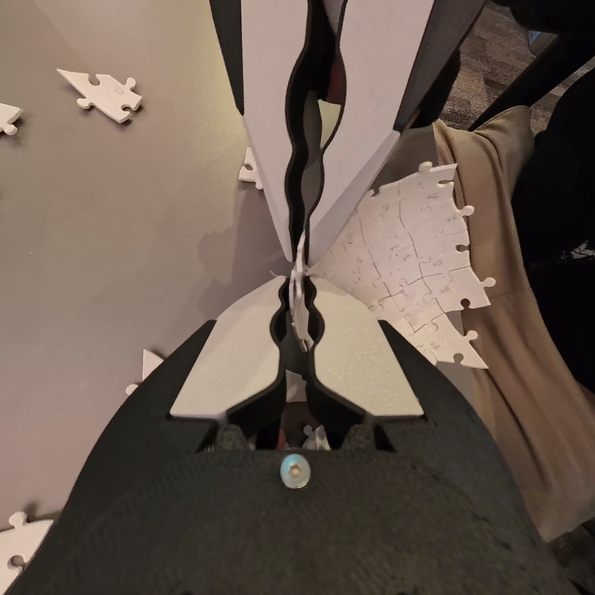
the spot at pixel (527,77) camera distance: 32.1 cm
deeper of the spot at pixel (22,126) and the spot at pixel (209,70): The spot at pixel (209,70)
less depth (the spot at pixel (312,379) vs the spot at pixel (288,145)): The spot at pixel (312,379)
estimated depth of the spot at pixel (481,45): 148.0 cm
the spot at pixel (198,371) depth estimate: 7.4 cm
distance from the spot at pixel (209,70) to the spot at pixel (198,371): 21.4 cm
